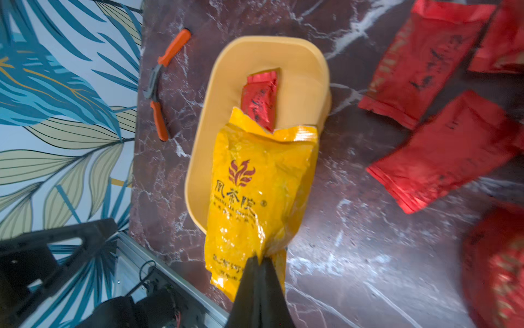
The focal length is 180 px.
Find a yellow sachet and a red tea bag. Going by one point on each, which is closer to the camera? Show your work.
Yellow sachet: at (264, 164), depth ≈ 8.6 cm
Red tea bag: at (259, 91), depth ≈ 25.2 cm
Compare the depths: 8.6 < 25.2
Closer: yellow sachet
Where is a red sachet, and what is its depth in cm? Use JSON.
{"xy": [434, 40], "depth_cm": 16.0}
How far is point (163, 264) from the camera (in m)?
0.43
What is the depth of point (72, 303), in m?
0.51
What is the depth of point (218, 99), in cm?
26.8
